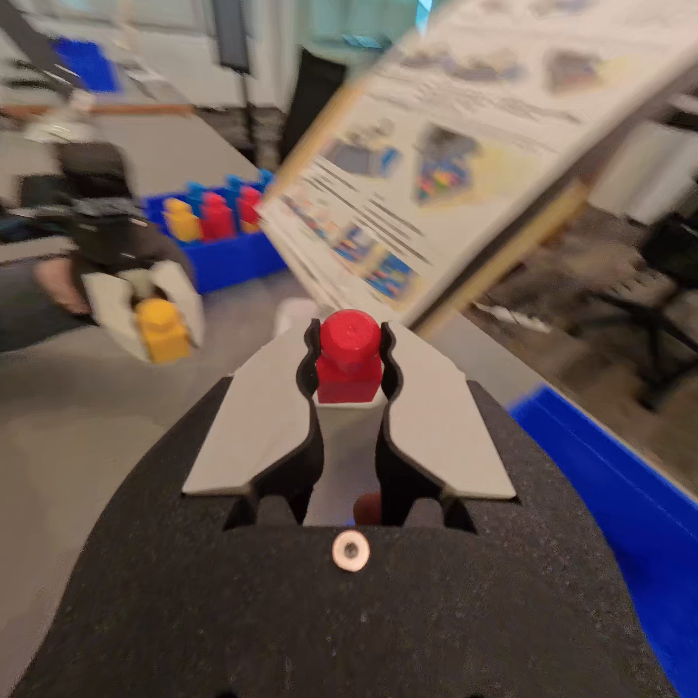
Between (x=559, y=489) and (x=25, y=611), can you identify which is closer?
(x=559, y=489)

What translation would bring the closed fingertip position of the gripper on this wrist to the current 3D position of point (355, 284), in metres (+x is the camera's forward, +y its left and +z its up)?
(0.141, -0.006, 0.052)

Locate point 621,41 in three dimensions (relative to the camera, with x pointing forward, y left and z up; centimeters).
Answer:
(22.4, -20.8, 23.5)

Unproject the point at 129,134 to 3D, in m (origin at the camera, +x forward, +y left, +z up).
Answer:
(1.205, 0.901, 0.883)

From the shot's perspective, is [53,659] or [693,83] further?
[693,83]

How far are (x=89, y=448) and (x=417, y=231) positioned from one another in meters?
0.43

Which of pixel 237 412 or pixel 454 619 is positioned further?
pixel 237 412

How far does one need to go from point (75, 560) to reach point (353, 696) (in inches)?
15.10

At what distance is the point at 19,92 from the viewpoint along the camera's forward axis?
4.453ft

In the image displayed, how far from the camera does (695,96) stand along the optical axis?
3.149 ft

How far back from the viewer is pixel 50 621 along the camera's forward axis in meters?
0.25

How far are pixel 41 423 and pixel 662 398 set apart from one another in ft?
6.93

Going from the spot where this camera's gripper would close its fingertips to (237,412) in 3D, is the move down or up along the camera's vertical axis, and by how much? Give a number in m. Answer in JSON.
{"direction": "down", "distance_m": 0.028}

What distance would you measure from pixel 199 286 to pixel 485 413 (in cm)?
54.8

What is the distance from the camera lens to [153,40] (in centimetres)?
336.4

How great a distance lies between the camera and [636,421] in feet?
4.34

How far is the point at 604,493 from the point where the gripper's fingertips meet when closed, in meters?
0.37

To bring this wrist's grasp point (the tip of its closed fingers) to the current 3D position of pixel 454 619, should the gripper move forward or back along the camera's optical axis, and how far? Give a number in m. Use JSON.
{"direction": "back", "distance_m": 0.101}

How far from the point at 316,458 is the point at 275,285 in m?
0.54

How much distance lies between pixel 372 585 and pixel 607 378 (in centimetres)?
193.4

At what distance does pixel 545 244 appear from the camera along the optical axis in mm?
2360

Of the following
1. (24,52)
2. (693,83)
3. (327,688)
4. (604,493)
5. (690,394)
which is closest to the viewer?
(327,688)

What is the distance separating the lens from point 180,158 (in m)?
1.07

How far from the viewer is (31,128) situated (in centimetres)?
115.0

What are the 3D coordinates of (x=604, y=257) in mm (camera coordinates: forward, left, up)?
(2359, -2057, 734)

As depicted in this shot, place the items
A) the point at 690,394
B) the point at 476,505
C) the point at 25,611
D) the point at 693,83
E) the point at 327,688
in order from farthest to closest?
the point at 690,394, the point at 25,611, the point at 693,83, the point at 476,505, the point at 327,688

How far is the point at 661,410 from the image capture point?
1375mm
